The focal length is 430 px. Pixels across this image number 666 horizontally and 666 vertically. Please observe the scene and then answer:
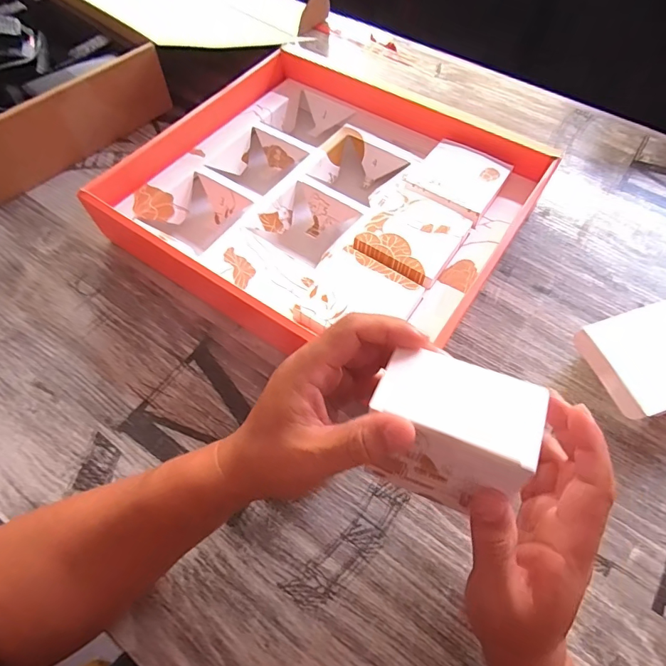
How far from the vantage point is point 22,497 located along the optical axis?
1.155 feet

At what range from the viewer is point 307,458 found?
23.0cm

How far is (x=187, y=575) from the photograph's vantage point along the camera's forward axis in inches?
12.88

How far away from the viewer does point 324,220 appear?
47.5 centimetres

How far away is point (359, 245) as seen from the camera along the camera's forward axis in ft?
1.37

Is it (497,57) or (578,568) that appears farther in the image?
(497,57)

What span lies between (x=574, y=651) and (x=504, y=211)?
38.1cm

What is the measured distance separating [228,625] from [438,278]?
333 millimetres

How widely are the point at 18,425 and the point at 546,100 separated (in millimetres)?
754

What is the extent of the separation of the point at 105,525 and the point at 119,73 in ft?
1.70

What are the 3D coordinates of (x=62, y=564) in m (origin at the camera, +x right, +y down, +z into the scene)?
(-0.162, 0.139, 0.260)

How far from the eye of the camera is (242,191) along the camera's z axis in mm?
469

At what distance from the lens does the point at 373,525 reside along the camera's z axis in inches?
13.56

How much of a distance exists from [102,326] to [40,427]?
106mm

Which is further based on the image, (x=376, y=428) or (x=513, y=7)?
(x=513, y=7)

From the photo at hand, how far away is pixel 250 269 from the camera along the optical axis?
1.370 feet

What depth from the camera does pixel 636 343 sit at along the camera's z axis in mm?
368

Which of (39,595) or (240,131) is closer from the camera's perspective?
(39,595)

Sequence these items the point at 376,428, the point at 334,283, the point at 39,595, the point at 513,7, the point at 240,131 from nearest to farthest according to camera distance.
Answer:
the point at 376,428, the point at 39,595, the point at 334,283, the point at 240,131, the point at 513,7

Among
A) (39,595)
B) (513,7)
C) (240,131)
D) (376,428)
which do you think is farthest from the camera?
(513,7)

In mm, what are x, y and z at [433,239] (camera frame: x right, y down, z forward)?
(97, -90, 417)

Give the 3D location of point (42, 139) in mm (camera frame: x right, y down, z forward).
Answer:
(-340, -227, 508)

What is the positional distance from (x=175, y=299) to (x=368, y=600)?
32.2 cm
